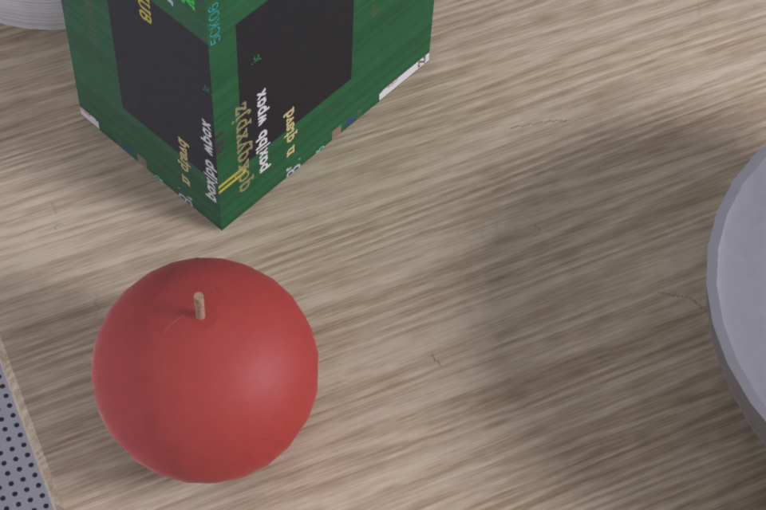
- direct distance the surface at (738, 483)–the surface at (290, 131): 175 mm
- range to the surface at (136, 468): 496 mm
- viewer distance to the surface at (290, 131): 536 mm
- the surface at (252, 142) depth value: 521 mm
